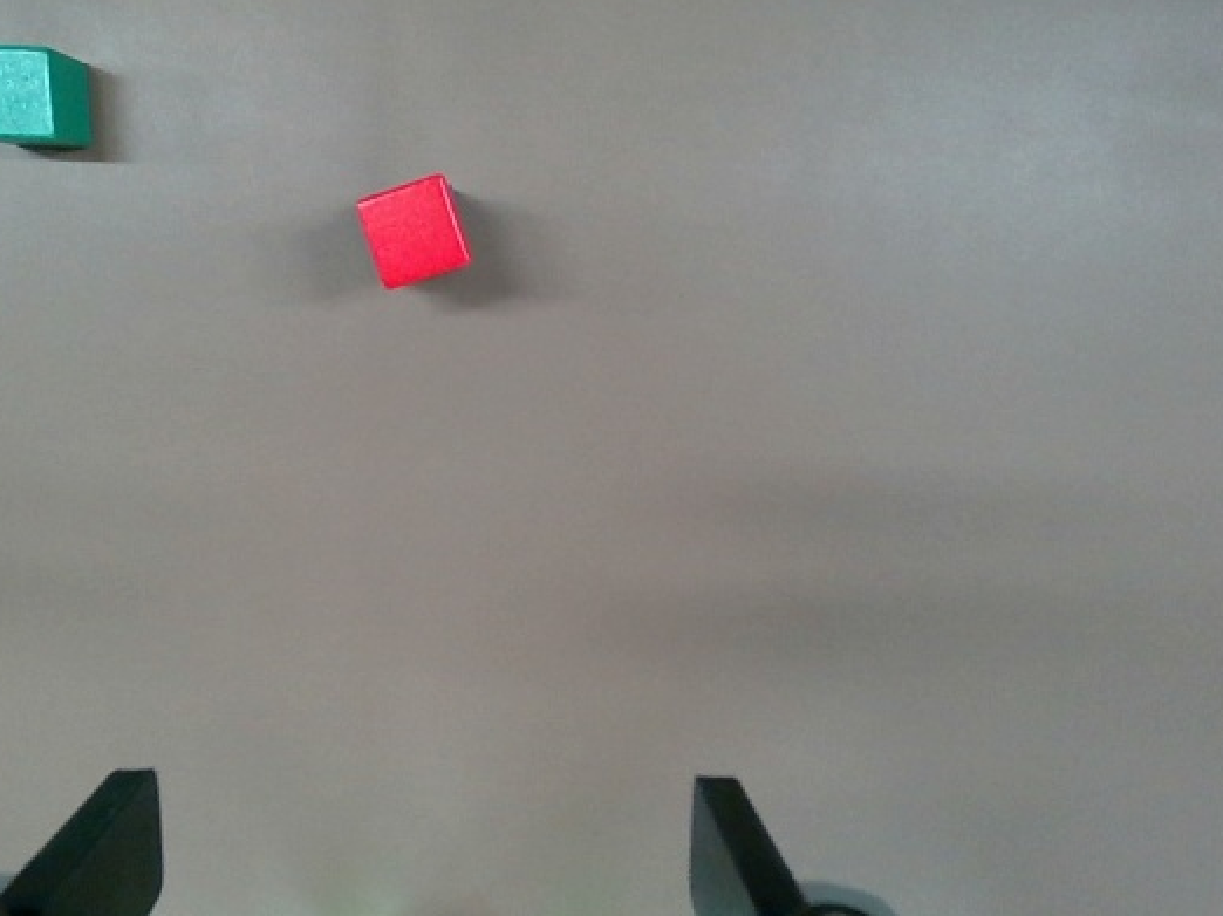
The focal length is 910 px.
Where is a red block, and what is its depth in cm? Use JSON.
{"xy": [413, 233], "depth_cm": 48.8}
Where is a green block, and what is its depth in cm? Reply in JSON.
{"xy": [24, 90], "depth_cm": 50.5}
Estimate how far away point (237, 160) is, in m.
0.563
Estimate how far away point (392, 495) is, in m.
0.615
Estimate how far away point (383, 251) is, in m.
0.494
